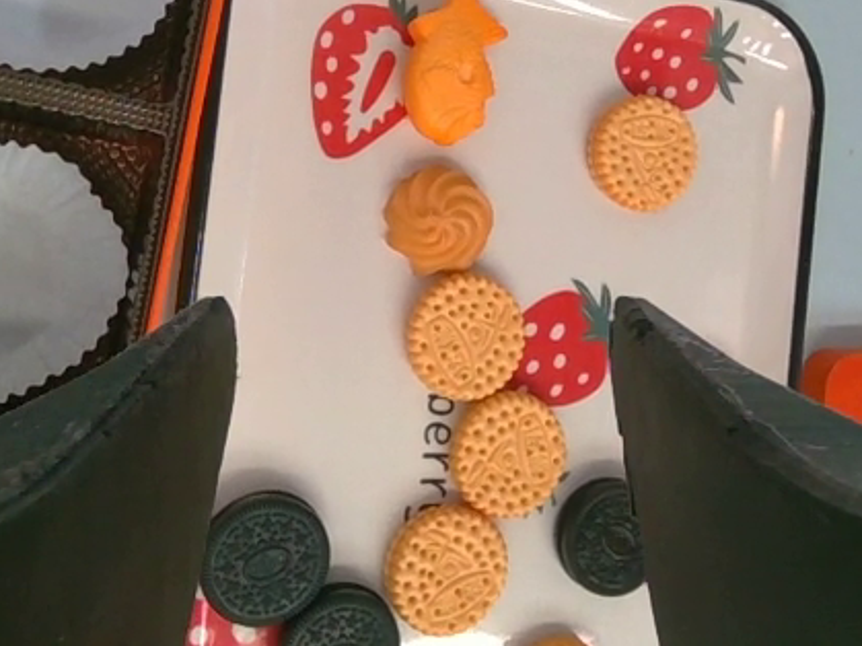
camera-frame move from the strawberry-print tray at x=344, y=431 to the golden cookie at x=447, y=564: 3.8 centimeters right, 5.1 centimeters down and 0.2 centimeters forward
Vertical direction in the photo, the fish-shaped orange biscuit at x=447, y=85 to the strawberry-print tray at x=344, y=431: down.
